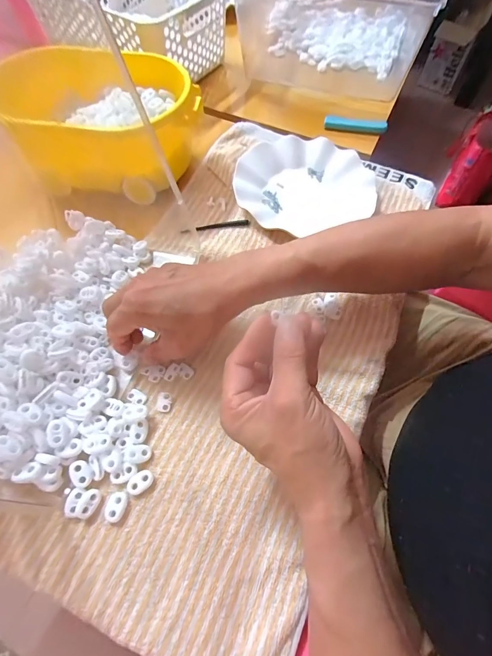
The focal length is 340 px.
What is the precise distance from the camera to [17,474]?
0.276 m

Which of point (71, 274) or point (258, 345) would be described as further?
point (71, 274)

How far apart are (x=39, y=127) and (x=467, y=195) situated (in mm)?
1289

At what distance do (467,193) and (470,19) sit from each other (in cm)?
86.2

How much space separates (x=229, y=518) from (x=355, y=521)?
118 mm

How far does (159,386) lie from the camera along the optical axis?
0.334 meters

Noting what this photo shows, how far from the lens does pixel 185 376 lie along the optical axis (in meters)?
0.339

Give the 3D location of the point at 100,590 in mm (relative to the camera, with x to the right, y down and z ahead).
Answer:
(-112, 204, 264)

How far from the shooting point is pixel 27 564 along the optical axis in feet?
0.884

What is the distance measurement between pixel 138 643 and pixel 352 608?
162 mm

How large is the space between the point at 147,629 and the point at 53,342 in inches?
9.75

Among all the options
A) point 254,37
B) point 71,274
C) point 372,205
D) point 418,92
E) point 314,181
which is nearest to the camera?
point 71,274

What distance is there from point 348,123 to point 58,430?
584 millimetres

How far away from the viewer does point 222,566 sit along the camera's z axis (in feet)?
0.874

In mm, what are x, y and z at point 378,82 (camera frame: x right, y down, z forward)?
(249, -457, 625)

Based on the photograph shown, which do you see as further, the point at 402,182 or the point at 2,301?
the point at 402,182

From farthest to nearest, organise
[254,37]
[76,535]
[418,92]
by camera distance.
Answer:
[418,92] > [254,37] > [76,535]

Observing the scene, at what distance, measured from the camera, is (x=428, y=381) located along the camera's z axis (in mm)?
398

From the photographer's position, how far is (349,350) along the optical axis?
13.74 inches

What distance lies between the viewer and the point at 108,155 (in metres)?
0.399

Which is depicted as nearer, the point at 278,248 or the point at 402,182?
the point at 278,248

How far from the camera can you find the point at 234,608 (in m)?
0.254

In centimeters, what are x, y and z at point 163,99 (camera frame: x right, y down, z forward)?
(-10.5, -29.5, 45.0)
